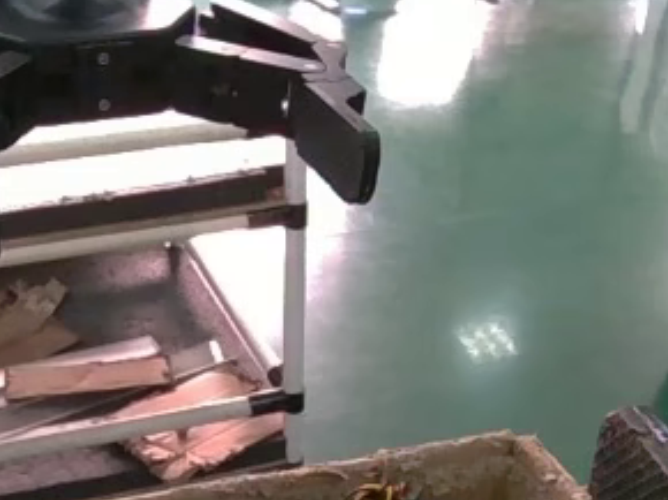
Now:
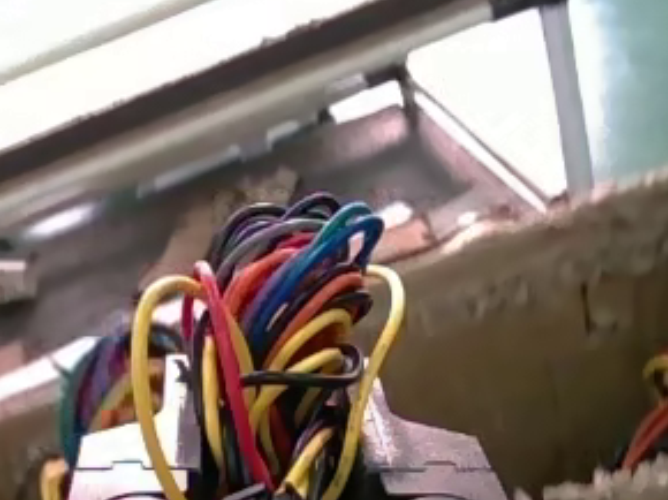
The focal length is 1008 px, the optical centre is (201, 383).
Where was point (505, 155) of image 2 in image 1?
[241, 320]
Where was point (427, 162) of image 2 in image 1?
[179, 306]
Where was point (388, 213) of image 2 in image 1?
[138, 345]
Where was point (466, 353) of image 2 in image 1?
out of view
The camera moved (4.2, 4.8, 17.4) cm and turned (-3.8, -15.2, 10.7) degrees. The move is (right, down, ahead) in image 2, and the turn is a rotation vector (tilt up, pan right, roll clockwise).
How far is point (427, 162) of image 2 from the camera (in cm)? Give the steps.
In image 1: (179, 306)
Lens distortion: small
Corrected for the turn = (179, 306) rotated by (3.8, 15.2, -10.7) degrees = (430, 215)
Parallax in y = 215 − 162 = 53 px
Pixels from centre = 215 − 383 = -168 px
Depth = (focal length × move down − pixels from centre × move ahead) ÷ parallax = (1008 × 4.8 − (-168) × 17.4) ÷ 53 = (4838.4 − (-2923.2)) ÷ 53 = 7761.6 ÷ 53 = 146.4 cm
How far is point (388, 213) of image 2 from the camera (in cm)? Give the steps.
In image 1: (138, 345)
Lens distortion: small
Corrected for the turn = (138, 345) rotated by (3.8, 15.2, -10.7) degrees = (395, 264)
Parallax in y = 264 − 213 = 51 px
Pixels from centre = 264 − 383 = -119 px
Depth = (focal length × move down − pixels from centre × move ahead) ÷ parallax = (1008 × 4.8 − (-119) × 17.4) ÷ 51 = (4838.4 − (-2070.6)) ÷ 51 = 6909 ÷ 51 = 135.5 cm
